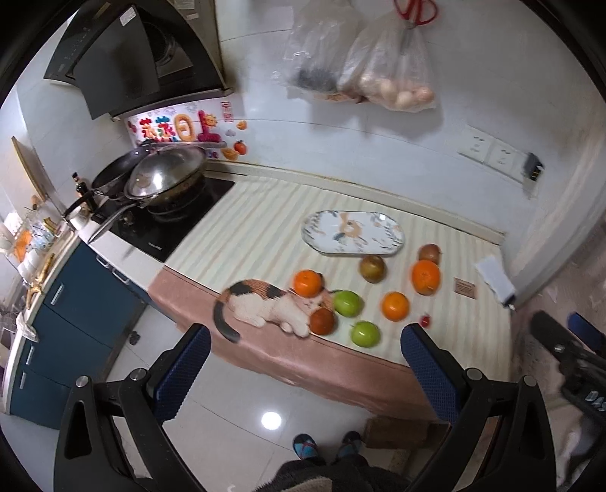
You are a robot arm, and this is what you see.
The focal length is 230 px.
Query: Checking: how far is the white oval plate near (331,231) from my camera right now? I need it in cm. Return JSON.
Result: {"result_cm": 63.5}
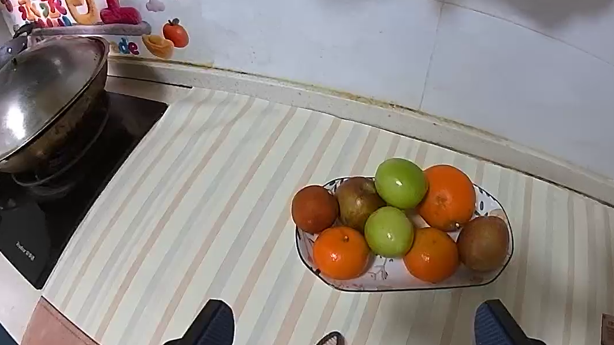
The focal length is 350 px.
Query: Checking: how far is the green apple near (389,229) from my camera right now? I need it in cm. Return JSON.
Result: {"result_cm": 36.8}
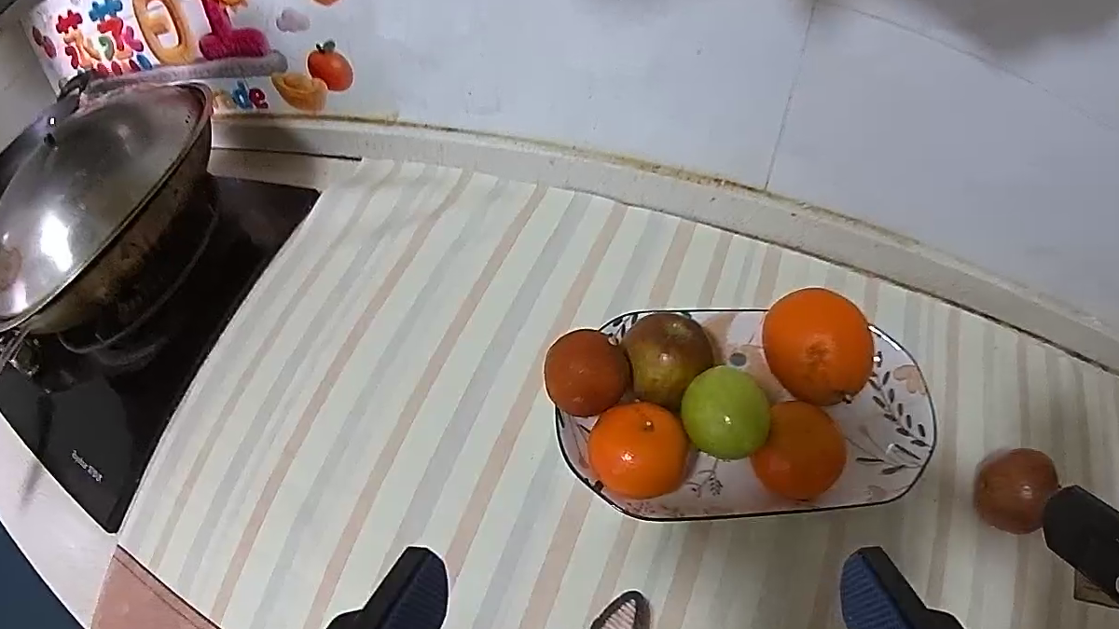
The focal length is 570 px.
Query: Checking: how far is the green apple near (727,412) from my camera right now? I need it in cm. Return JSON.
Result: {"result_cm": 32.6}
